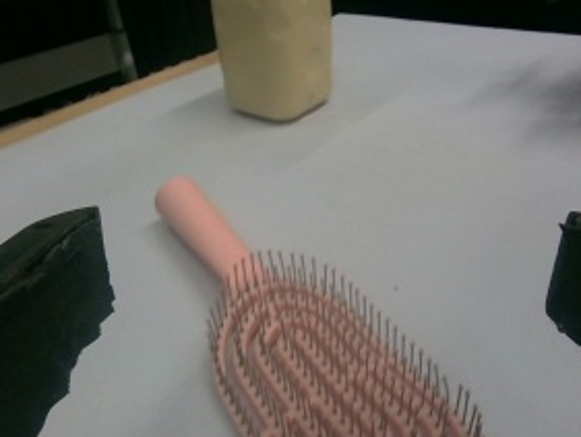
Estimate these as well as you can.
camera range to pixel x=187, y=394 (m) = 0.193
camera depth of pixel x=509, y=299 (m) = 0.223
viewer distance to pixel x=1, y=143 (m) = 0.422
lens-to-pixel x=311, y=274 distance (m) = 0.248
estimated 3D distance, pixel x=311, y=274 to pixel x=187, y=394 (m) = 0.090
pixel x=185, y=193 camera depth (m) = 0.270
